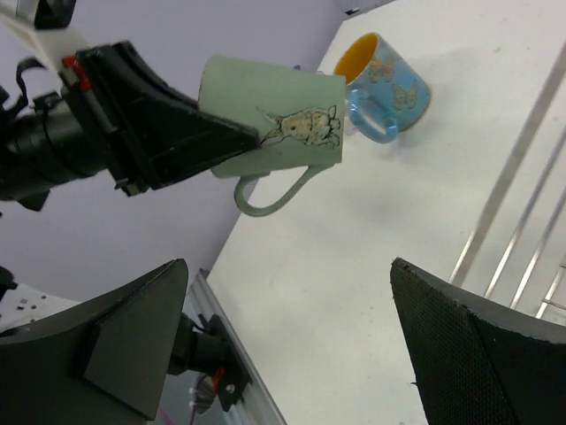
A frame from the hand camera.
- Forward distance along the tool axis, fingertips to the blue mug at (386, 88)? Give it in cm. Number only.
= 32.3
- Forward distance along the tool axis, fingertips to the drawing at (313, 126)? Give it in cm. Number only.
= 13.7
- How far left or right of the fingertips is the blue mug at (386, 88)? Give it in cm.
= right: 12.2
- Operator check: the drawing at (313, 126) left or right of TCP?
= right
